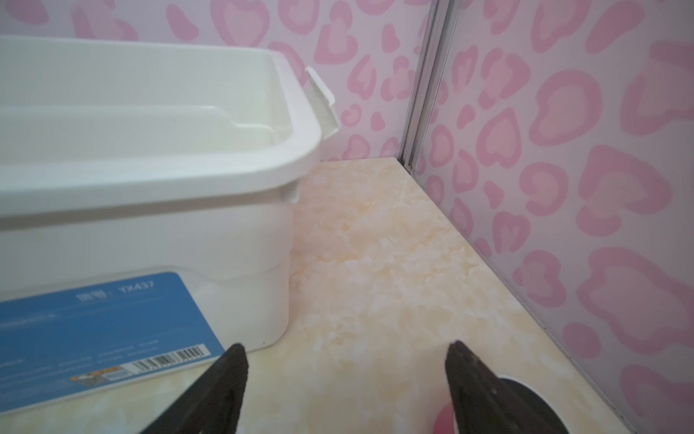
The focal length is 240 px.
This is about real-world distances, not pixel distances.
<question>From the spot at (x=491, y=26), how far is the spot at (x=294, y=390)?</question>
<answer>45.8 cm</answer>
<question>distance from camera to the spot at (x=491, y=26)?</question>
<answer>32.8 cm</answer>
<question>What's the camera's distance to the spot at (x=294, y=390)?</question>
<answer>18.4 cm</answer>
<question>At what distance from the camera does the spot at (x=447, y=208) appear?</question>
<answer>44.5 cm</answer>
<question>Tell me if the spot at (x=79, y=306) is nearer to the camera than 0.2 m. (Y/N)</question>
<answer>Y</answer>
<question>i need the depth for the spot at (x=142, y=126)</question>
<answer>24.9 cm</answer>
